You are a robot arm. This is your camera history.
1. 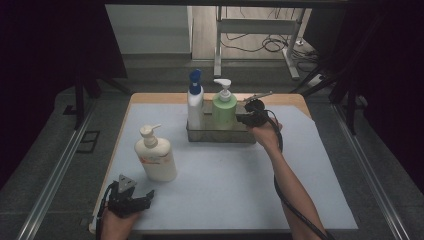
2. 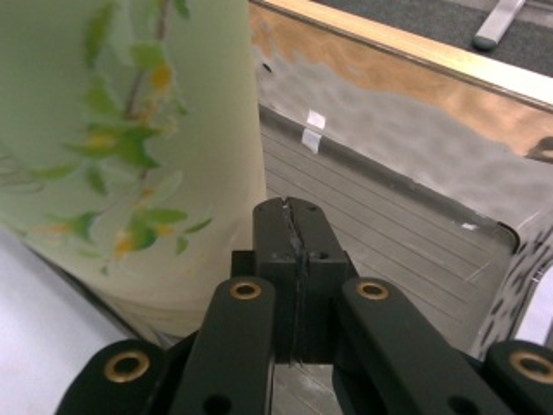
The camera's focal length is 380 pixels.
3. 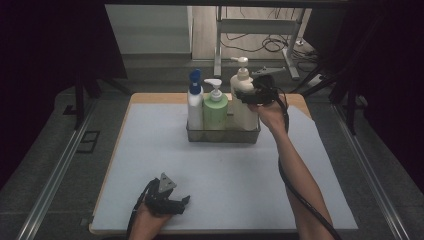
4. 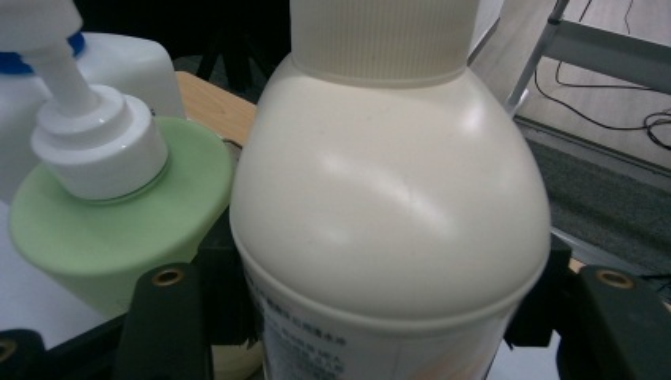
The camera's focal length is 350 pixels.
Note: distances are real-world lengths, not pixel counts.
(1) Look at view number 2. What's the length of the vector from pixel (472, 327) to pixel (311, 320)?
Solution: 133 mm
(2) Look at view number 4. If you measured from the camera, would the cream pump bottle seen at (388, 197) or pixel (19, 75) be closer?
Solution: the cream pump bottle seen at (388, 197)
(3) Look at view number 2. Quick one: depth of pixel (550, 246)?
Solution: 162 mm
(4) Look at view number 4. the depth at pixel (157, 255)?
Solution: 114 mm
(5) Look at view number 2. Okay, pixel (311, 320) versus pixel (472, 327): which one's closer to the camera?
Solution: pixel (311, 320)
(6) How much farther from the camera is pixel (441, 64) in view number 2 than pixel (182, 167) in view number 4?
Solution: 26 mm
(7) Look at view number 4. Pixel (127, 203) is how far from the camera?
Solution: 119 mm
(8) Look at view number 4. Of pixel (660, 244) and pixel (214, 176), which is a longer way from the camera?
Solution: pixel (660, 244)
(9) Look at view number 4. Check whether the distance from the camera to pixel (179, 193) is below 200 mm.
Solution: yes
